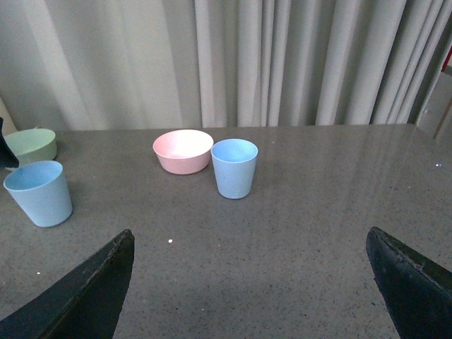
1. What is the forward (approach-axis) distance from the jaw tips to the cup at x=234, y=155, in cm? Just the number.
37.3
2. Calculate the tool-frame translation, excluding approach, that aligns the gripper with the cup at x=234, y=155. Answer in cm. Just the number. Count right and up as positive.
(0.6, -15.5)
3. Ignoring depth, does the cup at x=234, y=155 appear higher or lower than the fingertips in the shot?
higher
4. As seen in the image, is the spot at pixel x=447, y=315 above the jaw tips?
no
